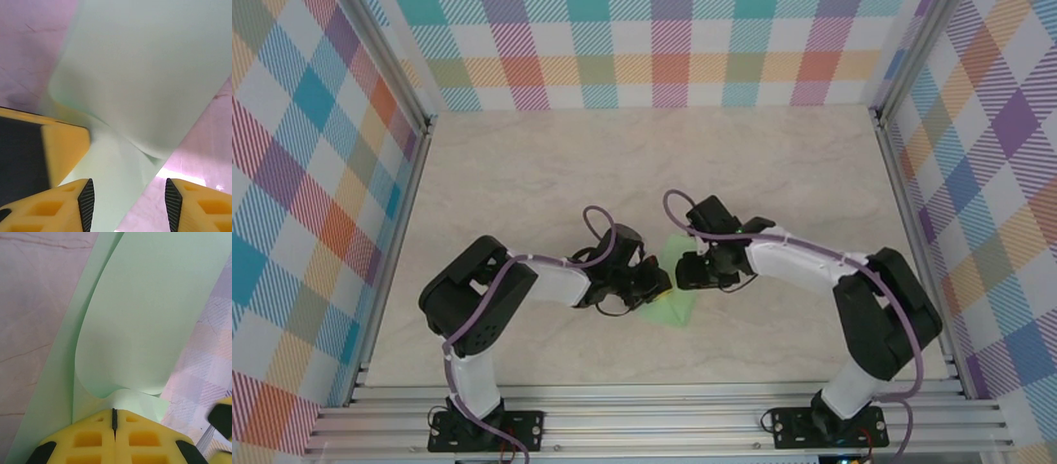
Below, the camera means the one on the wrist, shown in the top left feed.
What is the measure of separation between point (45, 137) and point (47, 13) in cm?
8.5

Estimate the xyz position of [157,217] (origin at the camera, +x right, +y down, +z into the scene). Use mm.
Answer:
(29, 71, 131)

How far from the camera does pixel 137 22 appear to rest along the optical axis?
0.109 meters

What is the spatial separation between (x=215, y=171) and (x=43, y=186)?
0.098m

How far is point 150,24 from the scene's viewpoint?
0.107 metres

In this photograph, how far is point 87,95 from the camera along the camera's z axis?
0.130 metres

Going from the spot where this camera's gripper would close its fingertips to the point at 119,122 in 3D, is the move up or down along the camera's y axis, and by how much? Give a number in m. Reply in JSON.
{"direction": "up", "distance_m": 0.031}

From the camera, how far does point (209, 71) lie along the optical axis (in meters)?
0.102

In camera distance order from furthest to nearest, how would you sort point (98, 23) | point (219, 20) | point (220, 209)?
point (98, 23) → point (219, 20) → point (220, 209)

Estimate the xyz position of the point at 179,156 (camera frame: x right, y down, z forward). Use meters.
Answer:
(0.040, 0.025, 0.117)

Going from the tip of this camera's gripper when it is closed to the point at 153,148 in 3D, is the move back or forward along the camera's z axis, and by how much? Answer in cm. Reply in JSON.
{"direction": "forward", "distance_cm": 2.9}

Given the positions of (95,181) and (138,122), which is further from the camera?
(95,181)

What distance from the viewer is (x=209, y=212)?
6.9 centimetres

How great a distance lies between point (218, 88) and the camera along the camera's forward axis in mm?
102

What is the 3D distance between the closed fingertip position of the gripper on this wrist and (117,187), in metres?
0.048

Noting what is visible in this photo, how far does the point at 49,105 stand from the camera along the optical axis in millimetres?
142

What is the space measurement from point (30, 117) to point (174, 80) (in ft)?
0.293

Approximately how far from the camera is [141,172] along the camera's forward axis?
0.421 ft

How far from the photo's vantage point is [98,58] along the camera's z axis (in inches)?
4.79

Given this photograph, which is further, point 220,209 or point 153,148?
point 153,148

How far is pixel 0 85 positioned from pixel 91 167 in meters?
0.097

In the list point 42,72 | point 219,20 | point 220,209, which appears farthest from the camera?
point 42,72

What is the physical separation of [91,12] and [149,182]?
11.5 cm

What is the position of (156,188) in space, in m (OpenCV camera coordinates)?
(0.028, 0.049, 0.127)

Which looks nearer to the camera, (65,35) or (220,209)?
(220,209)

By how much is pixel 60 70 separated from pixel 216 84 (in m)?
0.099

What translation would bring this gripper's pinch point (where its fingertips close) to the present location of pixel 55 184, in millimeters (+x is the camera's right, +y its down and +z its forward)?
(-39, 1, 10)
